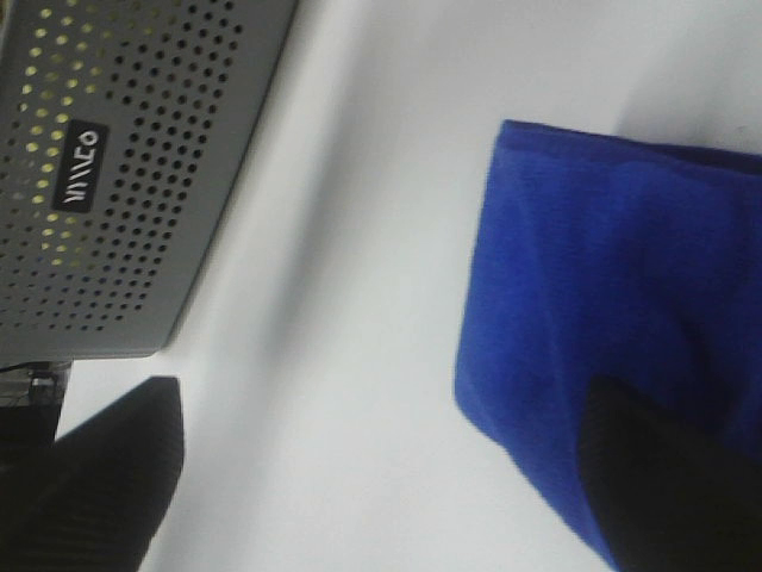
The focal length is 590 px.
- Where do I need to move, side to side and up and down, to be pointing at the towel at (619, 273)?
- Right: 2.1 in and up: 0.9 in
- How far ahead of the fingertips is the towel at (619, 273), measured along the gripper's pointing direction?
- ~0.8 in
